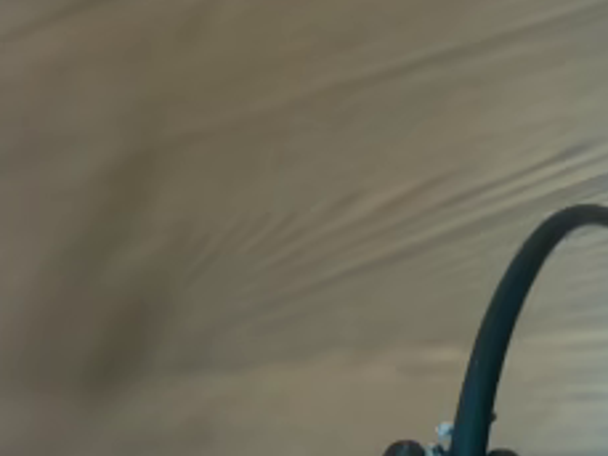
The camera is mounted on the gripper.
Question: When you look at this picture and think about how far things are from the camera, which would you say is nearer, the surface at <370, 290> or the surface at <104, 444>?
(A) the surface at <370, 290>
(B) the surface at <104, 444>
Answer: A

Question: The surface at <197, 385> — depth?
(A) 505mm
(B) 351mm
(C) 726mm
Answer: C

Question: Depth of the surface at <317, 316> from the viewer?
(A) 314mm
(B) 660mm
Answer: B

